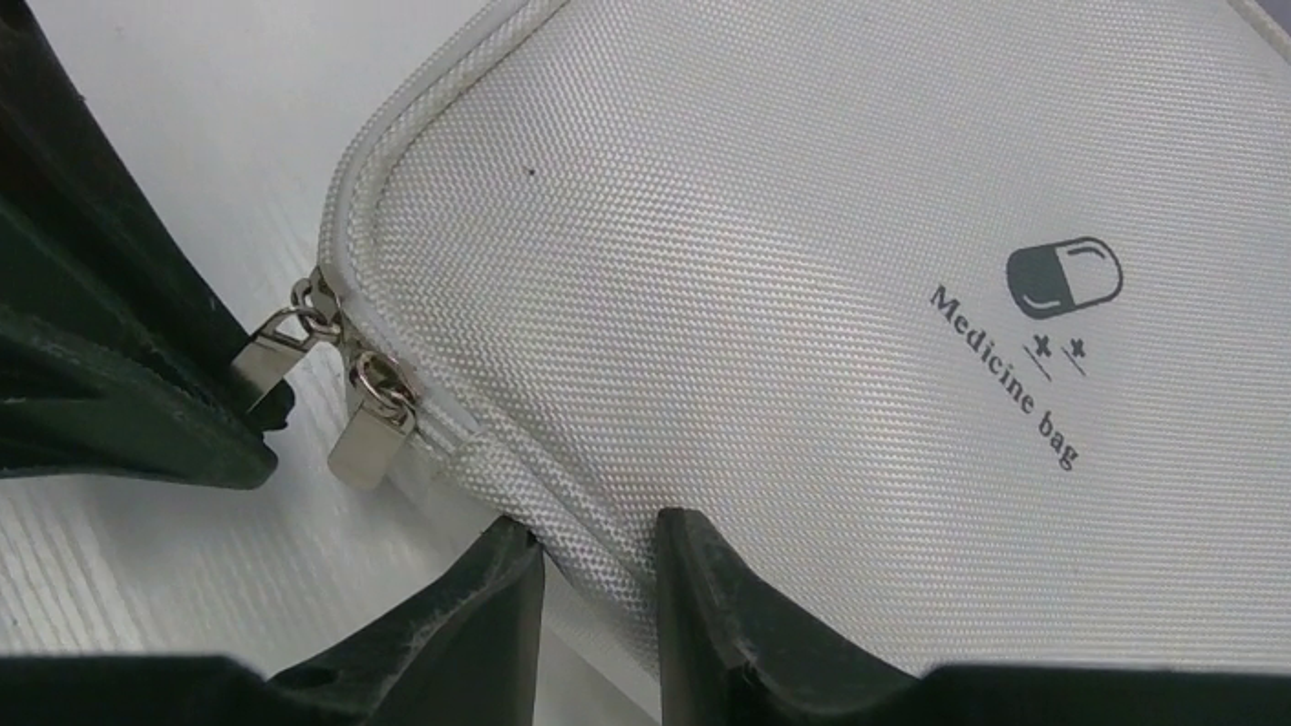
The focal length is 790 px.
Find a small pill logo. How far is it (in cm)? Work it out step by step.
Location: (1061, 275)
Opposite edges: (1056, 244), (1072, 310)
Size in the image = sqrt((1072 - 1056)^2 + (310 - 244)^2) = 68 px
Physical size: about 1.5 cm
Distance from the camera = focal length * physical size / size in the image = 790 * 1.5 / 68 = 17.4 cm
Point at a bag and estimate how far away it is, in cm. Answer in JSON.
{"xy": [889, 278], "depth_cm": 15.6}
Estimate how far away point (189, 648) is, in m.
0.19
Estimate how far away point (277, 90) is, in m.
0.22
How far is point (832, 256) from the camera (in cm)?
15.2
